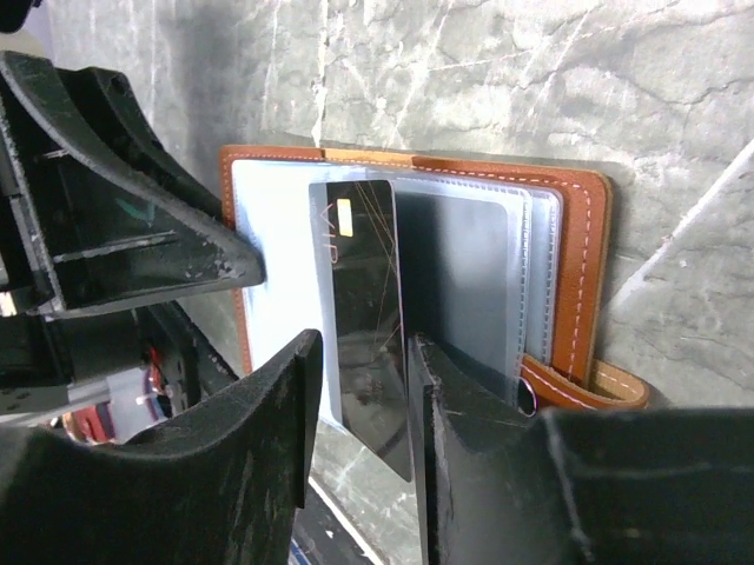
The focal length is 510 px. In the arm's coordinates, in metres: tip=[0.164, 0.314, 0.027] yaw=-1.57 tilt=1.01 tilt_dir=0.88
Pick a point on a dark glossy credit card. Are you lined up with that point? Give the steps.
Dark glossy credit card: pixel (359, 271)
Where the gripper would land if lowered vertically: (379, 339)
Gap right in the picture ~ -0.007 m
Gap up in the picture ~ 0.020 m
Picture right, in the arm's axes = (cos(yaw), sin(yaw)) = (cos(-1.57), sin(-1.57)) = (0.001, -1.000)
Picture up, in the arm's axes = (-sin(yaw), cos(yaw)) = (1.000, 0.001)
Move = gap right * picture right + gap up * picture up = -0.007 * (0.001, -1.000) + 0.020 * (1.000, 0.001) = (0.020, 0.007) m
New position = tip + move = (0.164, 0.314) + (0.020, 0.007) = (0.184, 0.321) m
Distance to move = sqrt(0.020**2 + 0.007**2) = 0.021 m
Lined up (within 0.02 m)? 0.021 >= 0.02, so no
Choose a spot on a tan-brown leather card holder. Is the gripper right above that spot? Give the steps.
Tan-brown leather card holder: pixel (580, 236)
Where the gripper would land if lowered vertically: (379, 339)
Gap right in the picture ~ 0.054 m
Gap up in the picture ~ 0.039 m
Picture right, in the arm's axes = (cos(yaw), sin(yaw)) = (cos(-1.57), sin(-1.57)) = (0.001, -1.000)
Picture up, in the arm's axes = (-sin(yaw), cos(yaw)) = (1.000, 0.001)
Move = gap right * picture right + gap up * picture up = 0.054 * (0.001, -1.000) + 0.039 * (1.000, 0.001) = (0.039, -0.054) m
New position = tip + move = (0.164, 0.314) + (0.039, -0.054) = (0.203, 0.260) m
Distance to move = sqrt(0.039**2 + (-0.054)**2) = 0.067 m
Lined up (within 0.02 m)? 0.067 >= 0.02, so no
